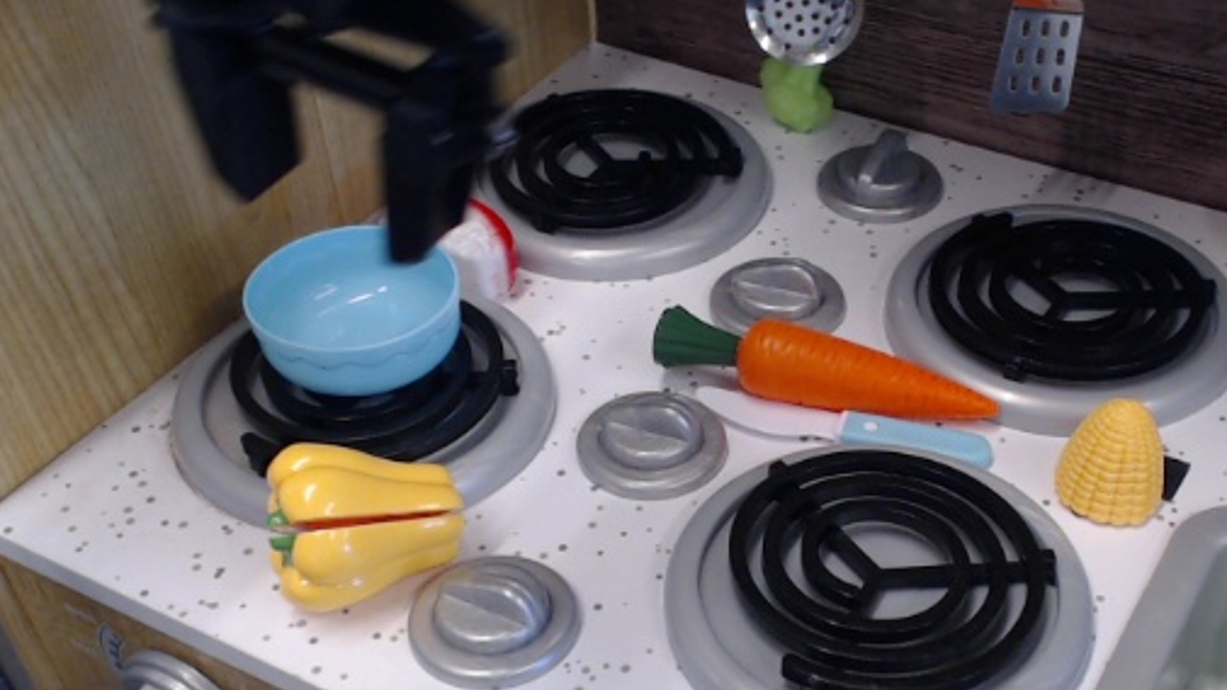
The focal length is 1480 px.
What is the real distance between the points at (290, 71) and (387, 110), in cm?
3.7
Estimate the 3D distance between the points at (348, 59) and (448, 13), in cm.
3.1
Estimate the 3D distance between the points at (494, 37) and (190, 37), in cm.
8.1
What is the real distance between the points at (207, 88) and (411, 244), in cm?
6.4
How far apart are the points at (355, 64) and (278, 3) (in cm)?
2.4
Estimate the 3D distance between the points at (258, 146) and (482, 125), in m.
0.084
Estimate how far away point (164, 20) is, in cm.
36.8
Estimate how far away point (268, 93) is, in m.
0.401
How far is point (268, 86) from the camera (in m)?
0.399
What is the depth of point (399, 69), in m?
0.369
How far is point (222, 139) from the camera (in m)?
0.390
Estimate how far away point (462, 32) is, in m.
0.351
